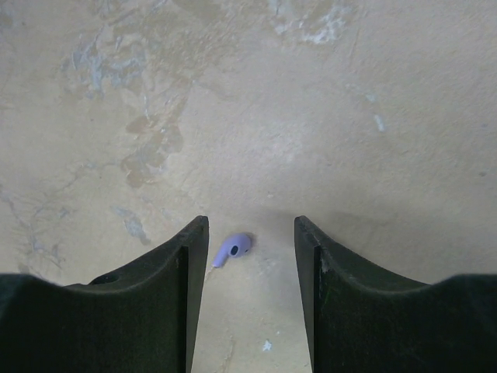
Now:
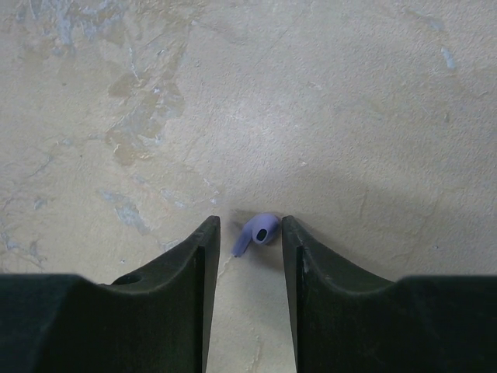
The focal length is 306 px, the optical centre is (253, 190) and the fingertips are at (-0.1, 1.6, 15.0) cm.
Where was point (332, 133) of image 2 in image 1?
[294, 173]
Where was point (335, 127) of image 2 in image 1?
[296, 169]
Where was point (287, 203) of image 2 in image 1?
[258, 226]
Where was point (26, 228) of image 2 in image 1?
[50, 233]
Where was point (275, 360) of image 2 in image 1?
[244, 357]
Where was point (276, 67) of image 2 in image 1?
[253, 120]
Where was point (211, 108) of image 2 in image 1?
[203, 147]
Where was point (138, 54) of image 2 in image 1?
[151, 102]
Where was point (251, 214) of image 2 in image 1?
[229, 233]
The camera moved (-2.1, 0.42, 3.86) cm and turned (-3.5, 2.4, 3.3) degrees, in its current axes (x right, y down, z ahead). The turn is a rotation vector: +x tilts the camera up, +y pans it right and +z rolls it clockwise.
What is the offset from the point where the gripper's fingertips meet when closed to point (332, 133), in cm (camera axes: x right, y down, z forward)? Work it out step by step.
Match in image 1: (294, 173)
Lens distortion: small
With the camera's turn undone = (294, 173) rotated by (3.5, -2.4, -3.3) degrees = (280, 152)
Parallax in x = 280 - 332 = -52 px
Pixels from centre = 280 - 253 = 27 px
Depth = (focal length * move right - pixels from centre * move ahead) / parallax = (306 * (-2.1) - 27 * 3.86) / (-52) = (-642.6 - 104.22) / (-52) = -746.82 / (-52) = 14.4 cm
Right of the camera = (x - centre x) * depth / focal length = (332 - 253) * 14.4 / 306 = 3.7 cm
Down from the camera = (y - centre y) * depth / focal length = (133 - 190) * 14.4 / 306 = -2.7 cm
From the fingertips = (right, down, depth) - fingertips = (3.7, -2.7, 14.4) - (-0.1, 1.6, 15.0) = (3.8, -4.3, -0.6) cm
Is that point where the fingertips would close? no
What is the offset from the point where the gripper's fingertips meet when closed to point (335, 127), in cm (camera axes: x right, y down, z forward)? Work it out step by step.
Match in image 1: (296, 169)
Lens distortion: small
With the camera's turn undone = (296, 169) rotated by (3.5, -2.4, -3.3) degrees = (281, 148)
Parallax in x = 281 - 335 = -54 px
Pixels from centre = 281 - 253 = 28 px
Depth = (focal length * move right - pixels from centre * move ahead) / parallax = (306 * (-2.1) - 28 * 3.86) / (-54) = (-642.6 - 108.08) / (-54) = -750.68 / (-54) = 13.9 cm
Right of the camera = (x - centre x) * depth / focal length = (335 - 253) * 13.9 / 306 = 3.7 cm
Down from the camera = (y - centre y) * depth / focal length = (127 - 190) * 13.9 / 306 = -2.9 cm
From the fingertips = (right, down, depth) - fingertips = (3.7, -2.9, 13.9) - (-0.1, 1.6, 15.0) = (3.8, -4.5, -1.1) cm
Is that point where the fingertips would close? no
